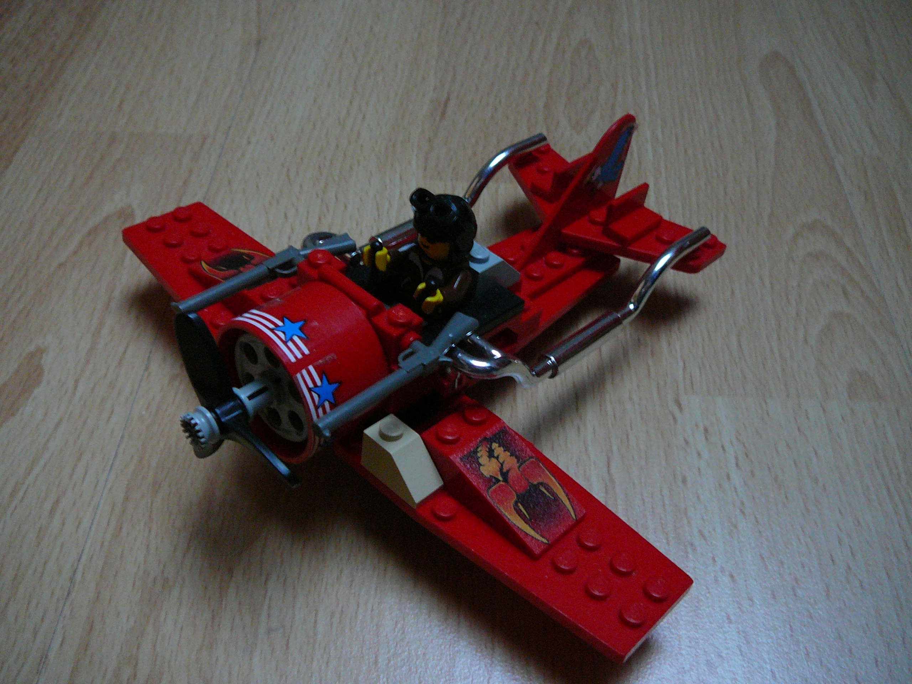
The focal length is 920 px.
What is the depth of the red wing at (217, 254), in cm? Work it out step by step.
Edges: (122, 230), (295, 284)
Physical span: about 4.4 cm
Span in the image = sqrt((295 - 122)^2 + (284 - 230)^2) = 181 px
Depth = focal length * physical span / span in the image = 920 * 4.4 / 181 = 22.4 cm
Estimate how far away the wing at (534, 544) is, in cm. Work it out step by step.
Edges: (375, 423), (649, 634)
Physical span: about 6.9 cm
Span in the image = sqrt((649 - 375)^2 + (634 - 423)^2) = 346 px
Depth = focal length * physical span / span in the image = 920 * 6.9 / 346 = 18.3 cm
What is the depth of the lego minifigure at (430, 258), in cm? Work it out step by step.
Edges: (422, 187), (423, 313)
Physical span: about 2.7 cm
Span in the image = sqrt((423 - 422)^2 + (313 - 187)^2) = 126 px
Depth = focal length * physical span / span in the image = 920 * 2.7 / 126 = 19.7 cm
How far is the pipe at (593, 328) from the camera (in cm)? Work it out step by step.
Edges: (442, 359), (710, 233)
Physical span: about 6.9 cm
Span in the image = sqrt((710 - 442)^2 + (359 - 233)^2) = 296 px
Depth = focal length * physical span / span in the image = 920 * 6.9 / 296 = 21.4 cm
